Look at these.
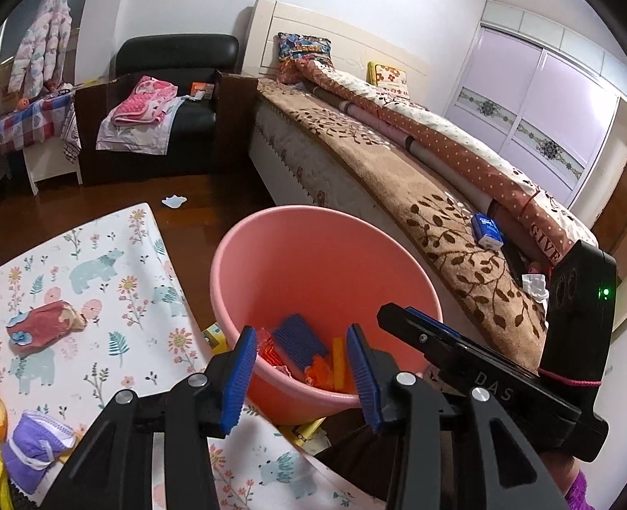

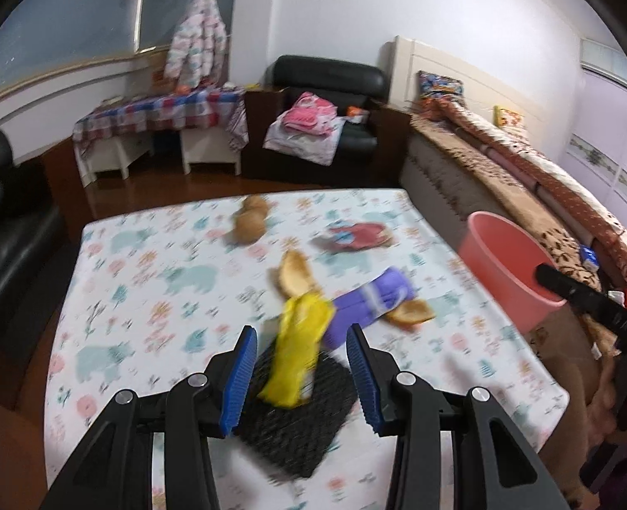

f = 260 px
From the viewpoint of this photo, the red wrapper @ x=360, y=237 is 309 millimeters away.
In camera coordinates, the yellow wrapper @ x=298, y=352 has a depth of 163 millimeters.
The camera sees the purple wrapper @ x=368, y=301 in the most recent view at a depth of 215 millimeters.
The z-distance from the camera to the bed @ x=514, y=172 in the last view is 799 millimeters.
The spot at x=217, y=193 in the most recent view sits 1347 millimeters from the camera.
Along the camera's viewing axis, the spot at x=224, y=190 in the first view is 1179 millimeters out.
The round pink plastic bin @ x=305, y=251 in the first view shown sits 325 millimeters from the camera.
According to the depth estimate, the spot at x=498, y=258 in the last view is 424 millimeters from the camera.
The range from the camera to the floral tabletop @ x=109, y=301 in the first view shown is 176 millimeters.
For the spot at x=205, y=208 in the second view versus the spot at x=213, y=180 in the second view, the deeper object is the spot at x=213, y=180 in the second view.
